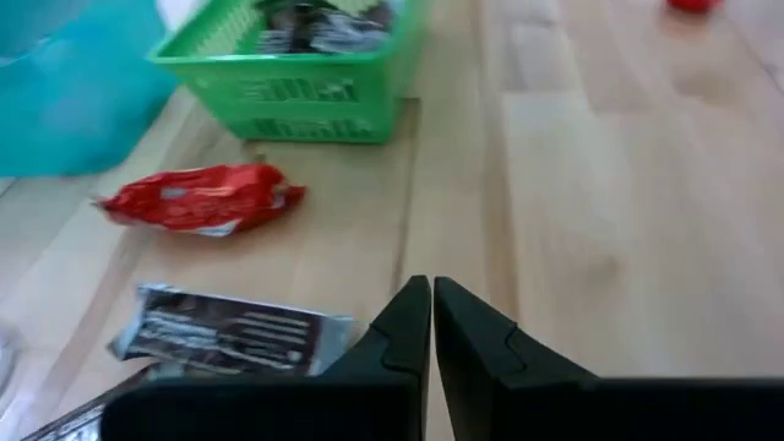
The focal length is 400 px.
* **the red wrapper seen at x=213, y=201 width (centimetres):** 3
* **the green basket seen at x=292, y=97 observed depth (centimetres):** 18
